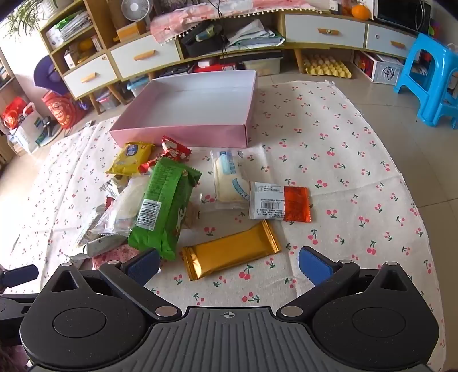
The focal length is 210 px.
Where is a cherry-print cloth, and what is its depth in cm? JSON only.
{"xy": [343, 172], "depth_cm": 26.9}
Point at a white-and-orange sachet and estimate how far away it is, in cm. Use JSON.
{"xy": [279, 205], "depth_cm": 24.2}
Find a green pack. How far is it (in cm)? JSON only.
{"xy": [163, 203], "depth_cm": 21.1}
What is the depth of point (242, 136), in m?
0.302
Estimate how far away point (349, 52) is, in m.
1.042
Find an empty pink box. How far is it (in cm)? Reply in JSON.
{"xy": [183, 134], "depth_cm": 31.8}
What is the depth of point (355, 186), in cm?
25.2
